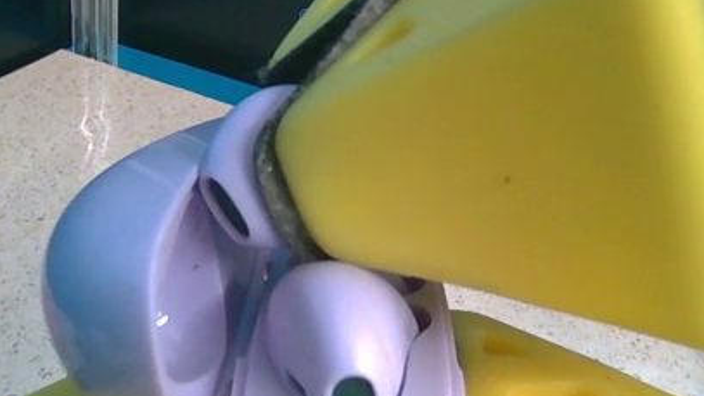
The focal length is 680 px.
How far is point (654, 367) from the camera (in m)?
0.465
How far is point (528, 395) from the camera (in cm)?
6.6
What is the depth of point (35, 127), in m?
0.608
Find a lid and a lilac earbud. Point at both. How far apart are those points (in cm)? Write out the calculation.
Lid: pixel (154, 298), depth ≈ 5.2 cm
Lilac earbud: pixel (341, 327), depth ≈ 5.6 cm
Offset across the image ≈ 1.5 cm
Depth offset = 5.6 - 5.2 = 0.4 cm
Distance = sqrt(offset across the image^2 + depth offset^2) = sqrt(1.5^2 + 0.4^2) = 1.6 cm
